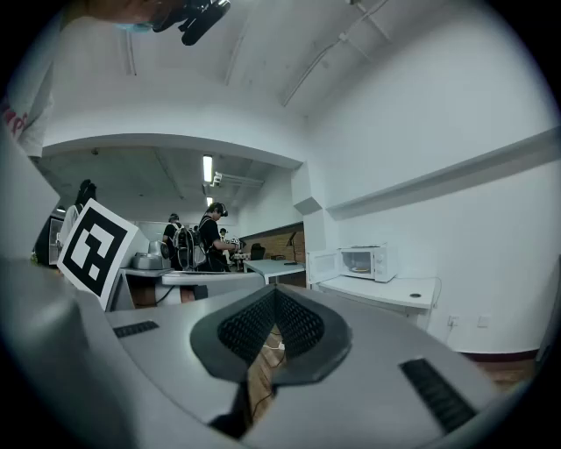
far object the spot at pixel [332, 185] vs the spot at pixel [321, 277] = The spot at pixel [332, 185].
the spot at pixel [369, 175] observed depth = 107 cm.
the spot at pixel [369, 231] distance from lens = 122 cm.
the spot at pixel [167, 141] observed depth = 106 cm.
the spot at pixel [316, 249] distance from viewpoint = 165 cm.
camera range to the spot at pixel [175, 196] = 523 cm.
